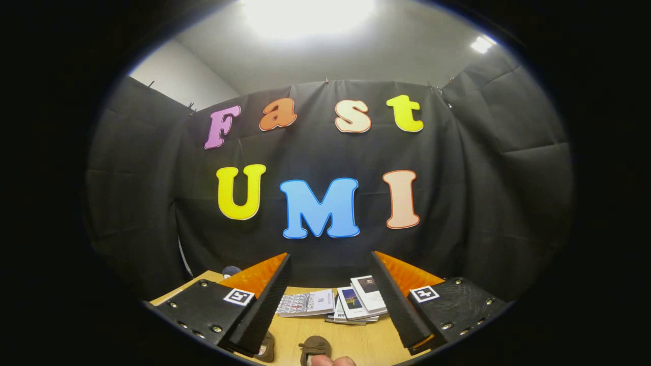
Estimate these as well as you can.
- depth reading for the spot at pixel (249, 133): 83cm
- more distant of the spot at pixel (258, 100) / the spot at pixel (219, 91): the spot at pixel (219, 91)
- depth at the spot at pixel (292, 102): 83cm
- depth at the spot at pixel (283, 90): 86cm
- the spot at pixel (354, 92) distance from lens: 83cm
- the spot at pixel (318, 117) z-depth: 80cm
